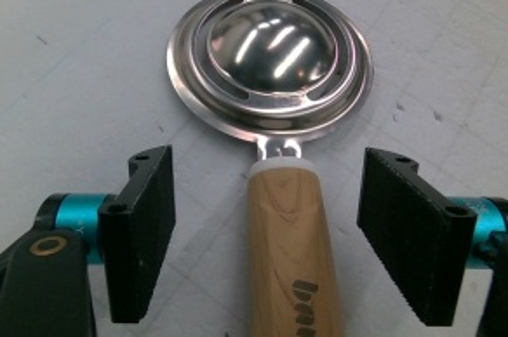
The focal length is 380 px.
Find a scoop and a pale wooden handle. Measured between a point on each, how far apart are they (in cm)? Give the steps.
Scoop: at (270, 65), depth ≈ 13.1 cm
Pale wooden handle: at (300, 336), depth ≈ 8.6 cm
Gap in the image plane ≈ 7.3 cm
Depth gap = 13.1 − 8.6 = 4.5 cm
Distance = √(gap in the image plane² + depth gap²) = √(7.3² + 4.5²) = 8.6 cm
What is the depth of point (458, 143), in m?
0.133
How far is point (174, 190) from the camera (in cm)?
11.9
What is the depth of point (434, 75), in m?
0.143
